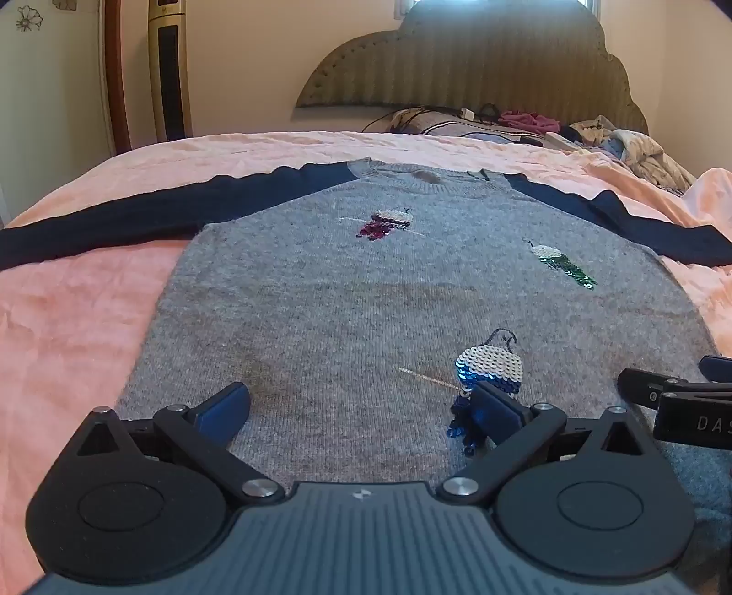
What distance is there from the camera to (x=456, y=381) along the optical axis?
5.97 inches

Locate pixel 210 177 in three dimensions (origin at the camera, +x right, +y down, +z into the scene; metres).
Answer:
(-0.186, -0.156, 0.370)

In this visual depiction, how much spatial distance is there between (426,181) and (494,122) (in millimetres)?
1061

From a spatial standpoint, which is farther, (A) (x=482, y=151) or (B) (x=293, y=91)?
(B) (x=293, y=91)

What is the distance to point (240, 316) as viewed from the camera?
6.96 inches

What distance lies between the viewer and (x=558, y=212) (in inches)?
12.98

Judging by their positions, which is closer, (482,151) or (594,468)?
(594,468)

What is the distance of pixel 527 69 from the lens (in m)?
1.12

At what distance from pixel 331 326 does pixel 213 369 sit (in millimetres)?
64

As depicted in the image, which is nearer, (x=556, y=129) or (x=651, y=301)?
(x=651, y=301)

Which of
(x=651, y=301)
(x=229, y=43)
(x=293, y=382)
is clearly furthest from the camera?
(x=229, y=43)

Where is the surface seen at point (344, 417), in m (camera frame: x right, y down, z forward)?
(-0.007, 0.046, 0.134)

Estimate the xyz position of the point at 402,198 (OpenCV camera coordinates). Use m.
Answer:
(0.040, -0.104, 0.324)

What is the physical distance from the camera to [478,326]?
0.593ft

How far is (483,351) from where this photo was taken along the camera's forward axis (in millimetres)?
166

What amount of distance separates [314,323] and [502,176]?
367mm

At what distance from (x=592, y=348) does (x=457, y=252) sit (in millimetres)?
119

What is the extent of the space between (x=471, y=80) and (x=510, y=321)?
139.3 centimetres

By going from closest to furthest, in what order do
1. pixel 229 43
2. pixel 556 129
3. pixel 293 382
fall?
pixel 293 382, pixel 229 43, pixel 556 129

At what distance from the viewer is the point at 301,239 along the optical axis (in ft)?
0.81

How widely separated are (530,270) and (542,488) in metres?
0.21

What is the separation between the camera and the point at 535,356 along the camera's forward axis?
0.536 feet

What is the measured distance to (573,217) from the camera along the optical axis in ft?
1.05
